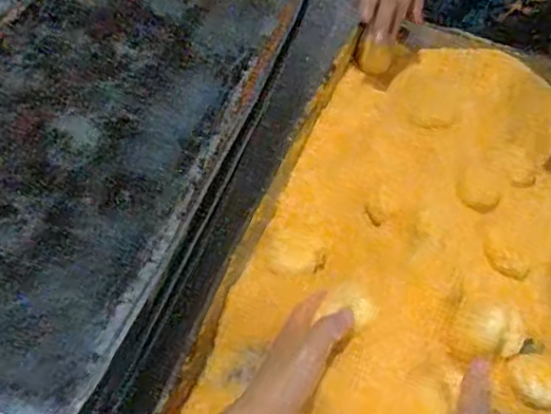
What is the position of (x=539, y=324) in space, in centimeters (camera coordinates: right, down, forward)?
(27.9, 12.5, 63.2)

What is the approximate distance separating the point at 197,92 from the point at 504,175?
0.372m

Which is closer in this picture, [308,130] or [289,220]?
[289,220]

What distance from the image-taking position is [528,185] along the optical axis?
0.708m

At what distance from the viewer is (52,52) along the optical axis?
72.4 centimetres

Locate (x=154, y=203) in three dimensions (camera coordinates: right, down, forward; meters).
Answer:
(-0.125, -0.004, 0.605)

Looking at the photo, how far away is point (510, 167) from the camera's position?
705mm

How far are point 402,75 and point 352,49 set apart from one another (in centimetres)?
7.8

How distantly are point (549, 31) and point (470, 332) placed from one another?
527 millimetres

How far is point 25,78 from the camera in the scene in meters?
0.692

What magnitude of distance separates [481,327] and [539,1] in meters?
0.538

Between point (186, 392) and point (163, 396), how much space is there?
0.040m

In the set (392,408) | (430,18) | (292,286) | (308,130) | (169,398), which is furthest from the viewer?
(430,18)

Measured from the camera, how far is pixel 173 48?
76.6 centimetres

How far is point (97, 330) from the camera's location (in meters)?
0.512

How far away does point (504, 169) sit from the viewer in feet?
2.304

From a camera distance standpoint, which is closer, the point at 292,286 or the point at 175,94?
the point at 292,286

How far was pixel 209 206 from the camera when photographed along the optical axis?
0.603 meters

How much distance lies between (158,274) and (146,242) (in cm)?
4.1

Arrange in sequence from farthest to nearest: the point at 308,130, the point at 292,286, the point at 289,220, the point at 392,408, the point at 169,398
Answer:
the point at 308,130 → the point at 289,220 → the point at 292,286 → the point at 169,398 → the point at 392,408

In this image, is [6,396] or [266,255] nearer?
[6,396]

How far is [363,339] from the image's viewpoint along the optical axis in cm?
49.6

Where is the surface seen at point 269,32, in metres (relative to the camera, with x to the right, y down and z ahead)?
(-0.008, -0.230, 0.787)
